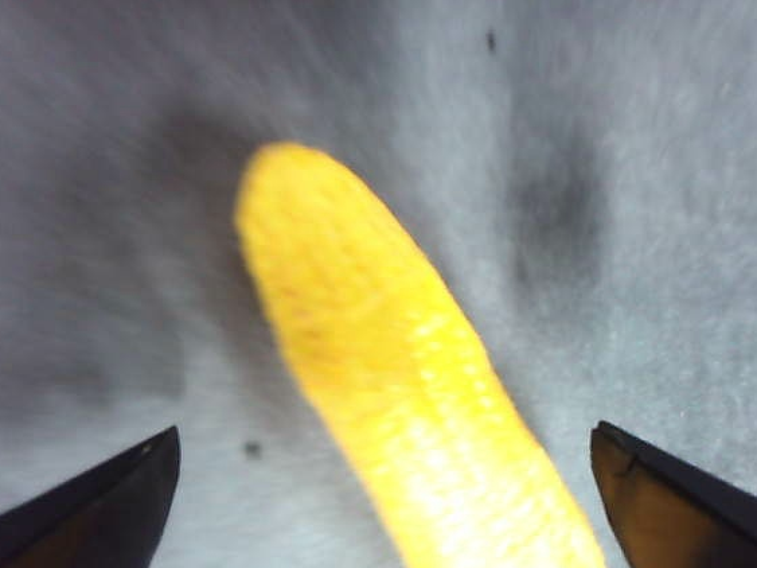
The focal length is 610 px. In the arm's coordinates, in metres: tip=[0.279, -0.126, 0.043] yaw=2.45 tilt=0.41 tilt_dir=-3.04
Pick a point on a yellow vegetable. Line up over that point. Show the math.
Yellow vegetable: pixel (382, 350)
Going straight down, the gripper lands at: (387, 444)
Gap right in the image ≈ -0.005 m
Gap up in the image ≈ 0.022 m
Image right, in the arm's axes = (cos(yaw), sin(yaw)) = (cos(2.45), sin(2.45)) = (-0.770, 0.638)
Image up, in the arm's axes = (-sin(yaw), cos(yaw)) = (-0.638, -0.770)
Move = gap right * image right + gap up * image up = -0.005 * (-0.770, 0.638) + 0.022 * (-0.638, -0.770) = (-0.010, -0.020) m
New position = tip + move = (0.279, -0.126) + (-0.010, -0.020) = (0.269, -0.146) m
Length of the move = sqrt((-0.010)^2 + (-0.020)^2) = 0.022 m
Lined up already (within 0.02 m)? 0.022 >= 0.02, so no
